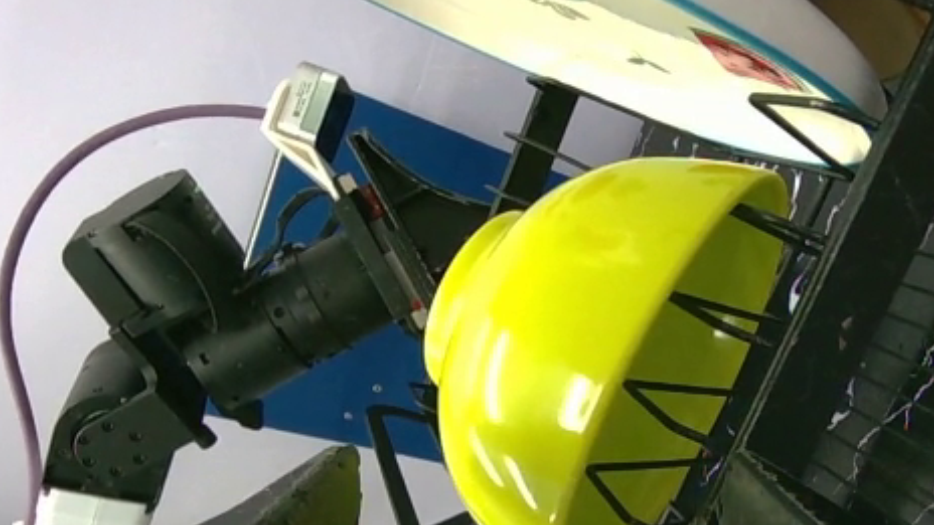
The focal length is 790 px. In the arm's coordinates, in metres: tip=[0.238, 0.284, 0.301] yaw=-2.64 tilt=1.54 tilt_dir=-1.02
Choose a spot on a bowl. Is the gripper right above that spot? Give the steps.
Bowl: pixel (594, 373)
Where the gripper would land: (575, 472)
Error right in the picture ≈ 0.012 m
Error up in the picture ≈ 0.015 m
Picture right, in the arm's axes = (cos(yaw), sin(yaw)) = (cos(-2.64), sin(-2.64)) = (-0.877, -0.481)
Picture up, in the arm's axes = (-sin(yaw), cos(yaw)) = (0.481, -0.877)
Move = error right × picture right + error up × picture up = 0.012 × (-0.877, -0.481) + 0.015 × (0.481, -0.877) = (-0.003, -0.019) m
Goal = tip + move = (0.238, 0.284) + (-0.003, -0.019) = (0.235, 0.265) m
Length of the move = √((-0.003)² + (-0.019)²) = 0.019 m
Lined up (within 0.02 m)? 0.019 < 0.02, so yes
